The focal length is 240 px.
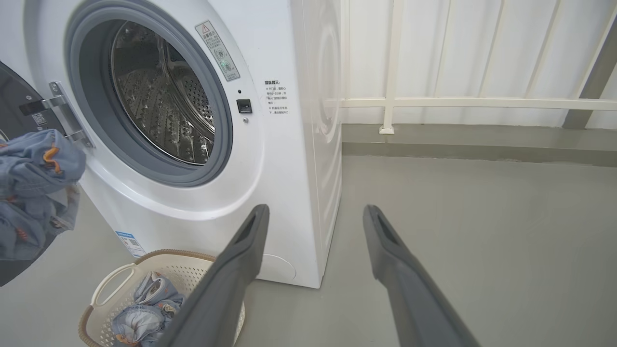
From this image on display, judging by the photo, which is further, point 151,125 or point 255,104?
point 151,125

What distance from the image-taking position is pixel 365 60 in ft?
3.541

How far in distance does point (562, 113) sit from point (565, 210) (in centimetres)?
65.3

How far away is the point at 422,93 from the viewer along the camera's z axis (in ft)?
3.604

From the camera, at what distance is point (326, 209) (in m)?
0.557

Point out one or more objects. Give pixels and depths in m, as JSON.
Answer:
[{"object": "white railing", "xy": [458, 102], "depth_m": 1.038}]

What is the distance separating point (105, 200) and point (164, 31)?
464 mm

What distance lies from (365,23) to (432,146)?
0.611m

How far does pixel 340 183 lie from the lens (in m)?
0.847

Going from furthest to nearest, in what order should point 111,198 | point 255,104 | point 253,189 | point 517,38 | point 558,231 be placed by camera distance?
1. point 517,38
2. point 558,231
3. point 111,198
4. point 253,189
5. point 255,104

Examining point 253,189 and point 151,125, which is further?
point 151,125

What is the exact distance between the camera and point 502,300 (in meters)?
0.512

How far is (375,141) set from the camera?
114.3 cm

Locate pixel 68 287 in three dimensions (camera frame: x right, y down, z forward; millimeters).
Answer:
(-674, 328, 649)

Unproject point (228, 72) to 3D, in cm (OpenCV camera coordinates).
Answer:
(-11.1, -14.4, 34.4)

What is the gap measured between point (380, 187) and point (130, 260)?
0.872 metres

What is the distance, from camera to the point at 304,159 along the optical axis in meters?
0.373

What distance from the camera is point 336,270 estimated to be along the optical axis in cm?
62.7
